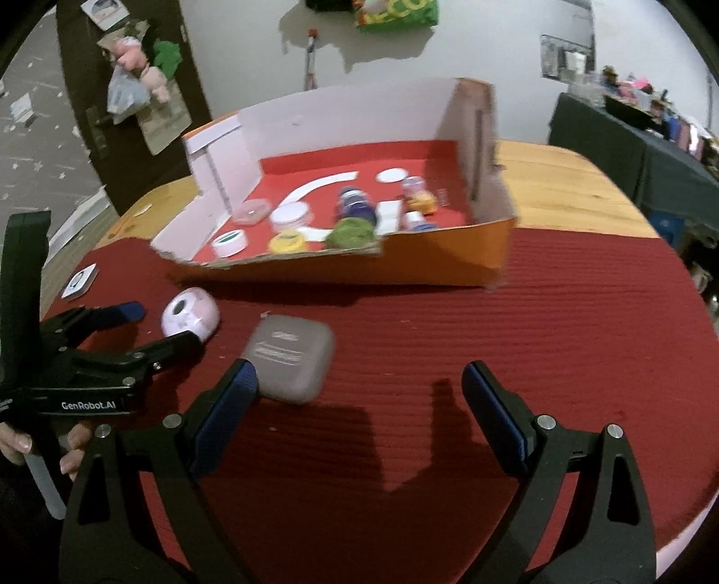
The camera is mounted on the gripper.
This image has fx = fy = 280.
Between the spot at (337,423) and the spot at (252,132), what's the distance? [mm]
Answer:
approximately 349 mm
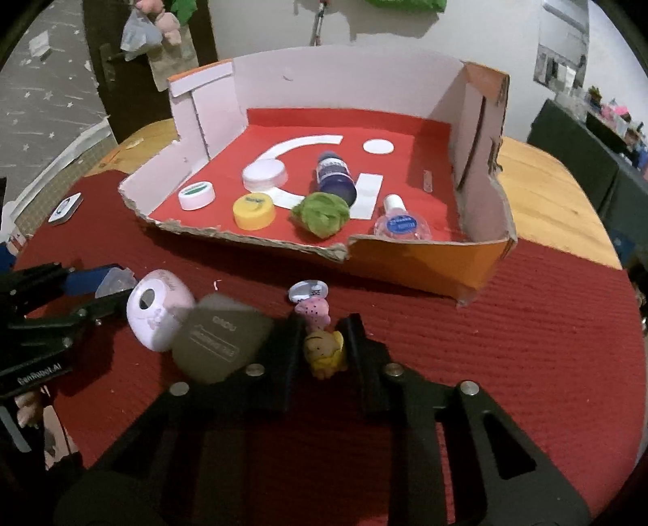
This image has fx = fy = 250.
Between the spot at (485,246) and the spot at (170,373), what's the distance? [mm]
Answer:
approximately 171 mm
